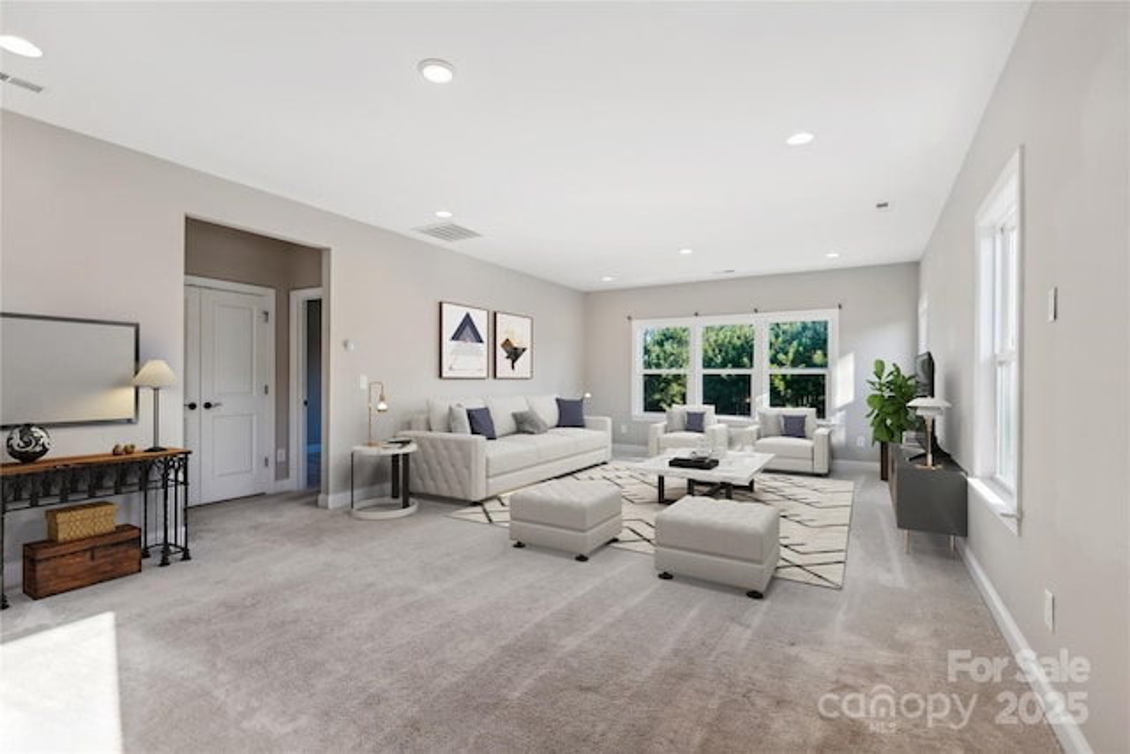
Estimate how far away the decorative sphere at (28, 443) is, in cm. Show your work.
Edge pixels: (5, 443), (51, 443)
Real size ~ 25.5 cm
Size in the image = 51 - 5 = 46 px
Focal length ~ 540 px
Depth = focal length * real size / size in the image = 540 * 25.5 / 46 = 299.3 cm
